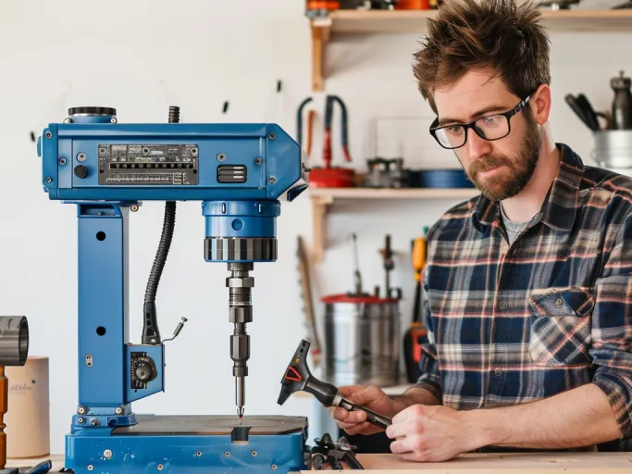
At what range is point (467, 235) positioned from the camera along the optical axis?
6.64 feet

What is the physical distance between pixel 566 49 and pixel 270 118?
3.56ft

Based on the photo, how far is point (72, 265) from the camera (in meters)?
3.45

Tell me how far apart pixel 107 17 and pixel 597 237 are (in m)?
2.23

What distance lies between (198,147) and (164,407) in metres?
2.11

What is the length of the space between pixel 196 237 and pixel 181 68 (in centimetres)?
60

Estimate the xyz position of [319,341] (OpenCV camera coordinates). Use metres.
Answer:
(0.01, 0.37, 3.43)

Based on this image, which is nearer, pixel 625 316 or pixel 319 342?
pixel 625 316

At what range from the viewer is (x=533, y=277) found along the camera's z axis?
1.85 m

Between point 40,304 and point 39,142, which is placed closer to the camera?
point 39,142

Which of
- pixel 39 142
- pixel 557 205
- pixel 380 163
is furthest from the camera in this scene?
pixel 380 163

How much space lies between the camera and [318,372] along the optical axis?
326 cm

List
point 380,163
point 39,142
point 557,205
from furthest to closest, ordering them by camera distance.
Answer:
point 380,163, point 557,205, point 39,142

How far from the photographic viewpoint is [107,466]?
4.86 feet

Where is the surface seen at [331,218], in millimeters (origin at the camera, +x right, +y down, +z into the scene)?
(57, -65, 3496)

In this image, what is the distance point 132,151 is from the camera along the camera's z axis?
1502 mm

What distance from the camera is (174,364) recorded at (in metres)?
3.47

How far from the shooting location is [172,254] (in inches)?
136

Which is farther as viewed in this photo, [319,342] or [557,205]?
[319,342]

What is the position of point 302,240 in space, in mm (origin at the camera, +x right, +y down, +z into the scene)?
(-49, 12, 3458)

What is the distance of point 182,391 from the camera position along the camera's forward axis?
3.46 m

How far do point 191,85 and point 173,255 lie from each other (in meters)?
0.61

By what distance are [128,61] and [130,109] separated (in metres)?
0.17
